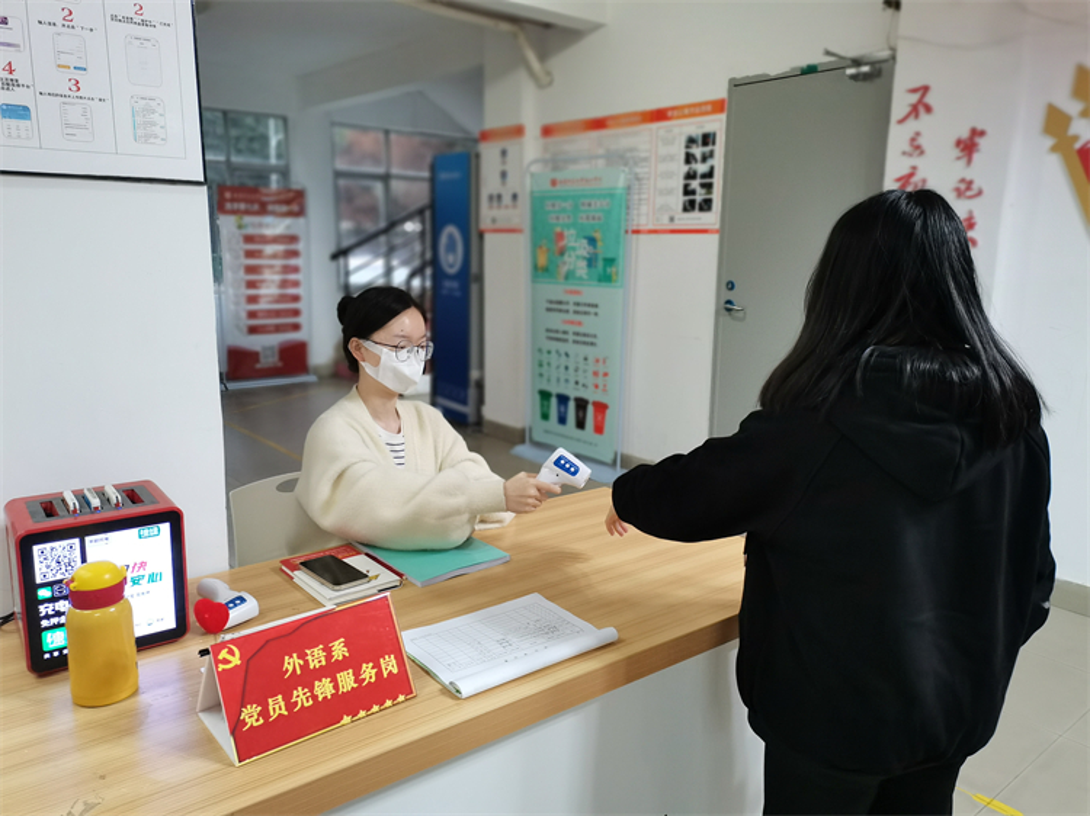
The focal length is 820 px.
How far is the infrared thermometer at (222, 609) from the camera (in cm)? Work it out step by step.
Edge pixels: (194, 606), (258, 606)
Physical size ≈ 11.5 cm
Size in the image = 258 - 194 = 64 px
Distance = focal length * physical size / size in the image = 820 * 11.5 / 64 = 147.3 cm
